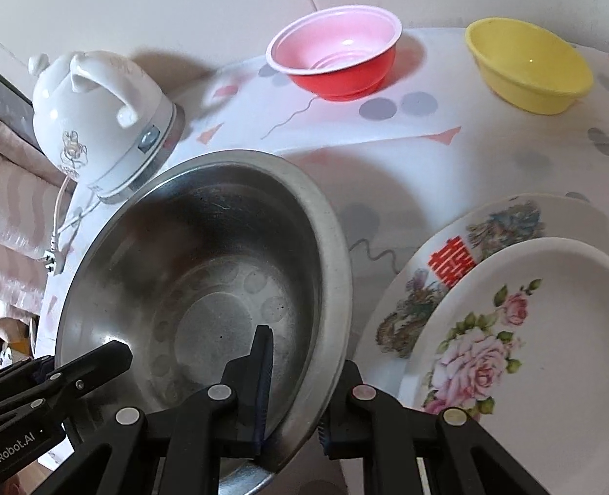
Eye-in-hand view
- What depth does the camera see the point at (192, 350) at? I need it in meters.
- 0.158 m.
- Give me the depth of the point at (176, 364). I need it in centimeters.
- 15.7 cm.
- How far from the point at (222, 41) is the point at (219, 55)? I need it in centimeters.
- 2.3 cm.
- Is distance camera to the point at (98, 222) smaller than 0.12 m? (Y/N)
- N.
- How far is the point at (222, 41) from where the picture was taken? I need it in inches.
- 10.1 in.
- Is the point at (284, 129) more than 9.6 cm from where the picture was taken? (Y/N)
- Y.
